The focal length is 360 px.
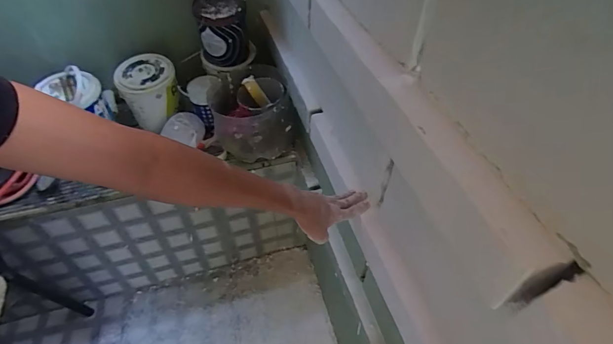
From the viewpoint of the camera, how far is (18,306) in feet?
4.161

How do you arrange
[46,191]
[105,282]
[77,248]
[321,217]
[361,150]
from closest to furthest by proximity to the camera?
[321,217] < [361,150] < [46,191] < [77,248] < [105,282]

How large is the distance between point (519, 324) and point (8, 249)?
51.33 inches

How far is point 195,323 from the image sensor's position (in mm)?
1341

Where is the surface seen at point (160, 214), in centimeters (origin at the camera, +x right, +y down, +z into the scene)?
(-45.9, 13.3, 114.6)

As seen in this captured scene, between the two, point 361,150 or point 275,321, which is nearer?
point 361,150

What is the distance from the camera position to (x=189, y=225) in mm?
1244

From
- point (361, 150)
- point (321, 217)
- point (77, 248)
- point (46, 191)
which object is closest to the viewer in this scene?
point (321, 217)

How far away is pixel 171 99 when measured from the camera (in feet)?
3.782

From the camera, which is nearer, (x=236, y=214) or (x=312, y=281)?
(x=236, y=214)

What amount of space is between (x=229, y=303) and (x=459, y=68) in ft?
4.107

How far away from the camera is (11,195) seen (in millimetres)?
1026

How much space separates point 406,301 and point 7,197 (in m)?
1.095

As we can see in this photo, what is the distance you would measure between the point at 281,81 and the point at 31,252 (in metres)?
0.915

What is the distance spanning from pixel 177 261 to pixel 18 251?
0.482 meters

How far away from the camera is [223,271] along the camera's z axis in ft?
4.833

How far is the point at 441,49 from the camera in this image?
1.386 feet

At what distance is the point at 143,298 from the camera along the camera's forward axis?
1.400 meters

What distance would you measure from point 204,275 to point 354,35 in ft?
3.923

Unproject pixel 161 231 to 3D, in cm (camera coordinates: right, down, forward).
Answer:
(-48.2, 20.0, 121.3)

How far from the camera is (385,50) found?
1.756 feet

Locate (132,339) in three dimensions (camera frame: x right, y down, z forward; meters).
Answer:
(-0.622, 0.597, 1.299)

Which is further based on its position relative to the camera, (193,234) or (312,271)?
(312,271)
